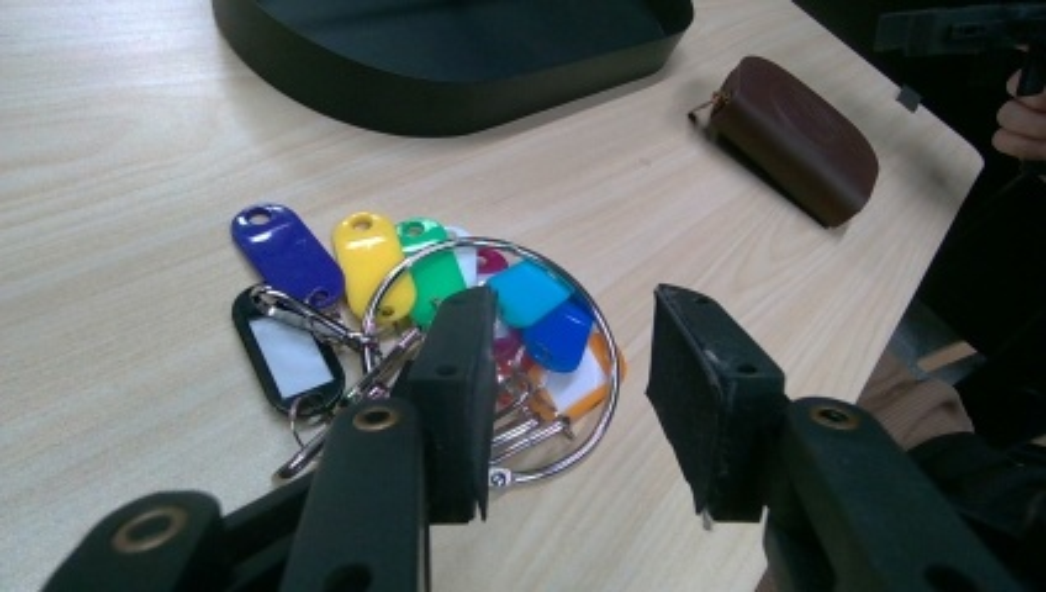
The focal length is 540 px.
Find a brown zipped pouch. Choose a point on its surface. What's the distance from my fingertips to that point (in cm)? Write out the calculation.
Where the fingertips would meet: pixel (568, 331), depth ≈ 11.4 cm
Brown zipped pouch: pixel (798, 136), depth ≈ 29.5 cm
Ahead = object depth - fingertip depth = 29.5 - 11.4 = 18.1 cm
Right of the fingertips ≈ 14.2 cm
Down from the fingertips ≈ -9.6 cm
Straight-line distance = √(ahead² + right² + down²) = √(18.1² + 14.2² + (-9.6)²) = 24.9 cm
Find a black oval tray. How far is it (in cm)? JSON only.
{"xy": [373, 104], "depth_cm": 21.2}
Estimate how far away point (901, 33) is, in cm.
37.4
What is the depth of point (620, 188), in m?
0.263
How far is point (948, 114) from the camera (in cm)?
51.7
